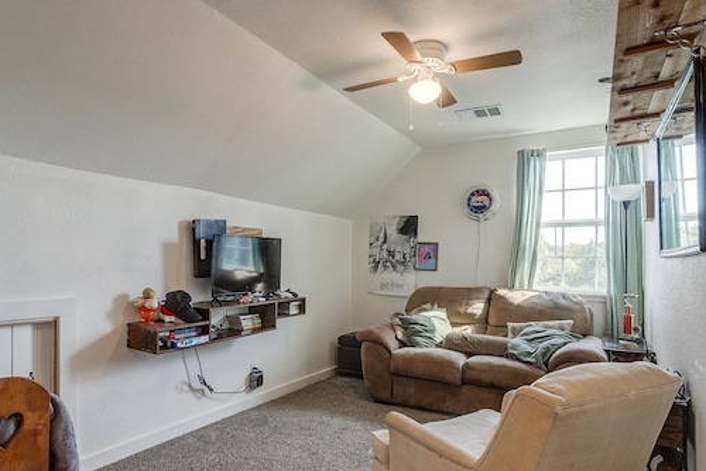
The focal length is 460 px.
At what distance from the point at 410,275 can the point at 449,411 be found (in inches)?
70.5

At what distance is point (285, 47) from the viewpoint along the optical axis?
2810 millimetres

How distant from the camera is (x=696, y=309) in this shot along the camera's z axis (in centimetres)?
200

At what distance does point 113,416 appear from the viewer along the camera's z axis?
2864 millimetres

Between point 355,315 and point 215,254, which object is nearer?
point 215,254

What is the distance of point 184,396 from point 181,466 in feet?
2.12

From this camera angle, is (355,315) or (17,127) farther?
(355,315)

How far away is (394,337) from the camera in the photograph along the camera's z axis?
426 centimetres

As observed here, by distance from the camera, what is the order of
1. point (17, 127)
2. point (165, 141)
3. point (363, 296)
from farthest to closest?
point (363, 296) → point (165, 141) → point (17, 127)

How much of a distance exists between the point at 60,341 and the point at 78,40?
65.2 inches

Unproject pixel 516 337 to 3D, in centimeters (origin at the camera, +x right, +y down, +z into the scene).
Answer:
(141, 90, 403)

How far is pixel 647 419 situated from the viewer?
1562 millimetres

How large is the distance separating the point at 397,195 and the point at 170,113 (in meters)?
3.09

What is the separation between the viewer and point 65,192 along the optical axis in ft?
8.80

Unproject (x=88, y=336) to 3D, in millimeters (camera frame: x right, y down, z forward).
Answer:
(-1637, 625, 2752)

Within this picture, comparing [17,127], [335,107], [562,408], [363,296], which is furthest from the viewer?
[363,296]

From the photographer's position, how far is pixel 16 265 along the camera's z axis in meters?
2.43

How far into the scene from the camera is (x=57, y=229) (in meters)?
2.62

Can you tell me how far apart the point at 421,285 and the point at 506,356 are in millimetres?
1527

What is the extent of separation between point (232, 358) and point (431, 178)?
2.92m

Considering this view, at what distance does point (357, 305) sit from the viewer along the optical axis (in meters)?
5.58

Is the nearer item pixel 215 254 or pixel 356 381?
pixel 215 254

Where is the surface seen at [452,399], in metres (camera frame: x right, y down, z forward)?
(0.82, 1.37, 3.80)
